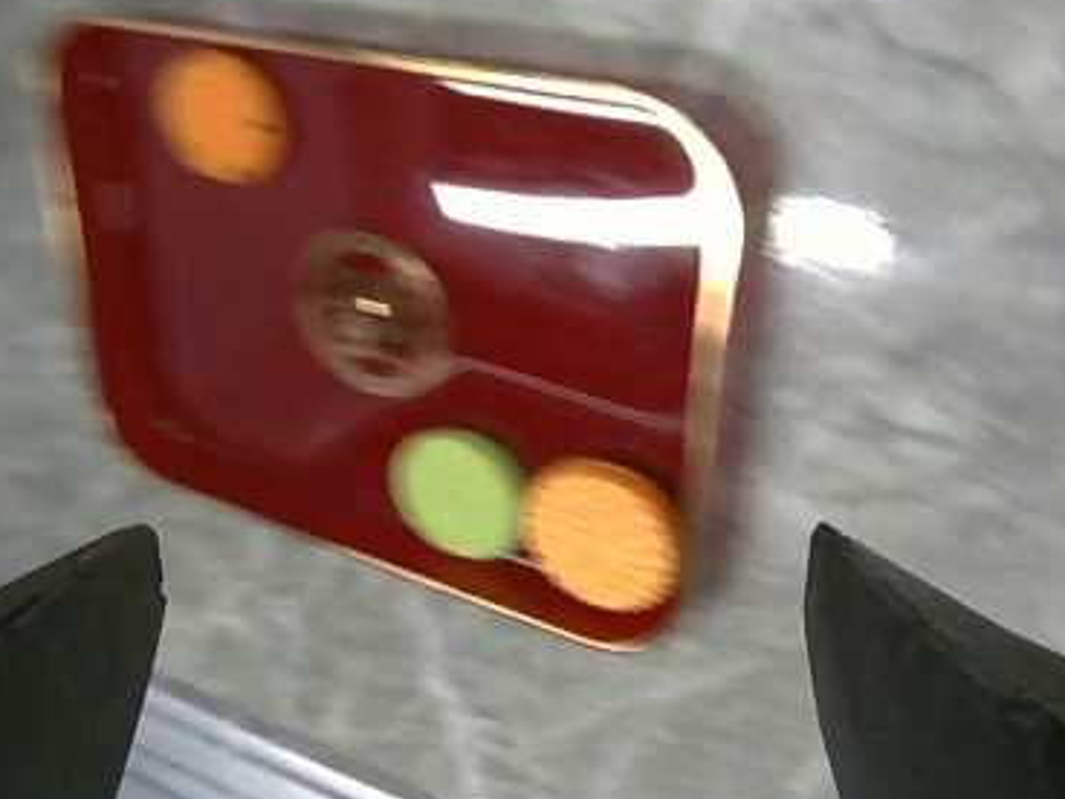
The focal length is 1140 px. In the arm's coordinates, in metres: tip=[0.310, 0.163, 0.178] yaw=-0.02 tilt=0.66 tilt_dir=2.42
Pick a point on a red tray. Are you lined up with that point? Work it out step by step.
Red tray: at (548, 224)
Going straight down, the gripper lands at: (850, 225)
Error right in the picture ~ -0.081 m
Error up in the picture ~ -0.012 m
Picture right, in the arm's axes = (cos(yaw), sin(yaw)) = (cos(-0.02), sin(-0.02)) = (1.000, -0.020)
Picture up, in the arm's axes = (-sin(yaw), cos(yaw)) = (0.020, 1.000)
Move = error right * picture right + error up * picture up = -0.081 * (1.000, -0.020) + (-0.012) * (0.020, 1.000) = (-0.081, -0.010) m
Goal = tip + move = (0.310, 0.163) + (-0.081, -0.010) = (0.229, 0.153) m
Distance to move = sqrt((-0.081)**2 + (-0.010)**2) = 0.082 m
Lined up (within 0.02 m)? 0.082 >= 0.02, so no
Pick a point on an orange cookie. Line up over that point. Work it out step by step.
Orange cookie: at (600, 528)
Going straight down, the gripper lands at: (850, 225)
Error right in the picture ~ -0.057 m
Error up in the picture ~ -0.097 m
Picture right, in the arm's axes = (cos(yaw), sin(yaw)) = (cos(-0.02), sin(-0.02)) = (1.000, -0.020)
Picture up, in the arm's axes = (-sin(yaw), cos(yaw)) = (0.020, 1.000)
Move = error right * picture right + error up * picture up = -0.057 * (1.000, -0.020) + (-0.097) * (0.020, 1.000) = (-0.059, -0.096) m
Goal = tip + move = (0.310, 0.163) + (-0.059, -0.096) = (0.251, 0.067) m
Distance to move = sqrt((-0.059)**2 + (-0.096)**2) = 0.113 m
Lined up to begin with (within 0.02 m)? 0.113 >= 0.02, so no
